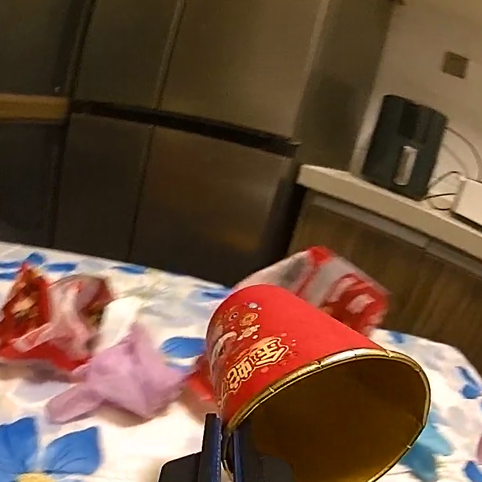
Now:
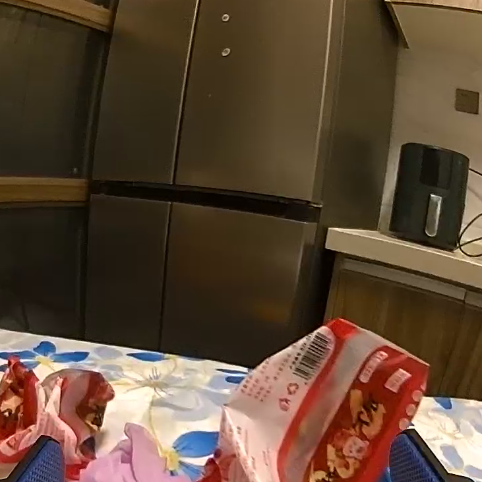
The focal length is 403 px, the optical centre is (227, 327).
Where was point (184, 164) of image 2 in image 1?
[170, 91]
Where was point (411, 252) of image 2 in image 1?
[380, 197]
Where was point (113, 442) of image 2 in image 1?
[110, 341]
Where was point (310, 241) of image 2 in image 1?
[285, 175]
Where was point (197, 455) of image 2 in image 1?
[183, 356]
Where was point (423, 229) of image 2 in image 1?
[393, 176]
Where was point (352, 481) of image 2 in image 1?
hidden
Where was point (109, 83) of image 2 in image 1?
[101, 7]
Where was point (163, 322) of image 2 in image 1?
[134, 241]
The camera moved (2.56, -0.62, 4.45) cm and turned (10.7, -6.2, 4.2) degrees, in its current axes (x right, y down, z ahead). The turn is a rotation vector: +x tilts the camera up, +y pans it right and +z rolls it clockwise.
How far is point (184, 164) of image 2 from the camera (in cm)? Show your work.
Match in image 1: (170, 91)
Lens distortion: too large to triangulate
Estimated depth ≈ 91.5 cm
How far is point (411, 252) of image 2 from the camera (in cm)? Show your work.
Match in image 1: (380, 197)
Lens distortion: too large to triangulate
Estimated depth ≈ 79.8 cm
